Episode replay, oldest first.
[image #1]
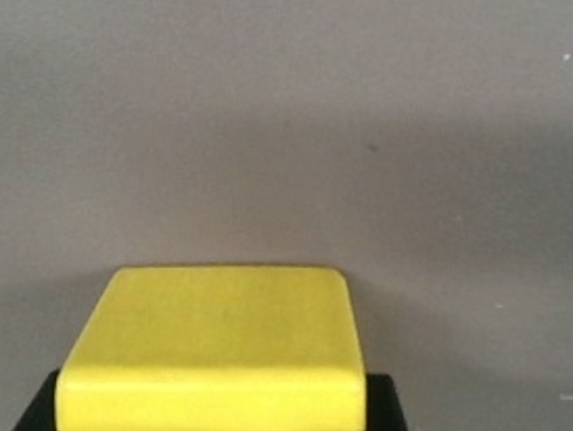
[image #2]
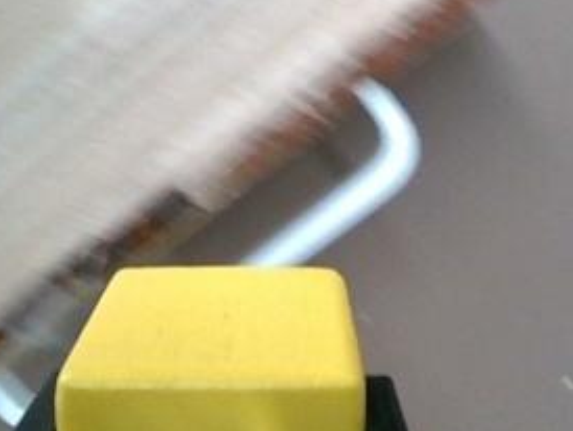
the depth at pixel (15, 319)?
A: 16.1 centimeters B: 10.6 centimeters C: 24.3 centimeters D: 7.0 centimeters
C
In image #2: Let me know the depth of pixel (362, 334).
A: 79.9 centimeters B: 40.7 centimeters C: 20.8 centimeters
B
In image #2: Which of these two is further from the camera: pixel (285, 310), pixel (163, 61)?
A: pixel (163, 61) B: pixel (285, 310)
A
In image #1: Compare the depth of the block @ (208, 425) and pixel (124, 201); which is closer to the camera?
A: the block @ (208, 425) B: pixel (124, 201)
A
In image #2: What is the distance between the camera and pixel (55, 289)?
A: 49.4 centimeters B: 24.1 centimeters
B
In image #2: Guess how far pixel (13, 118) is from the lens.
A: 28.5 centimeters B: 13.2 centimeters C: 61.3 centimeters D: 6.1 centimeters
A
